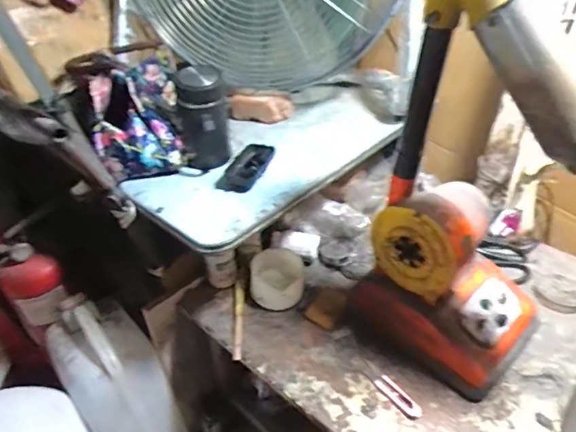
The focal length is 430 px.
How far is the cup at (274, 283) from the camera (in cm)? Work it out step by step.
Opposite edges: (277, 248), (277, 311)
True size ≈ 10.8 cm
Apparent size = 311 − 248 = 63 px
Distance = focal length × true size / apparent size = 430 × 10.8 / 63 = 73.7 cm
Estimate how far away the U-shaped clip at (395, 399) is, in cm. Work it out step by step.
Opposite edges: (378, 378), (419, 418)
True size ≈ 7.9 cm
Apparent size = √((419 − 378)² + (418 − 378)²) = 57 px
Distance = focal length × true size / apparent size = 430 × 7.9 / 57 = 59.6 cm
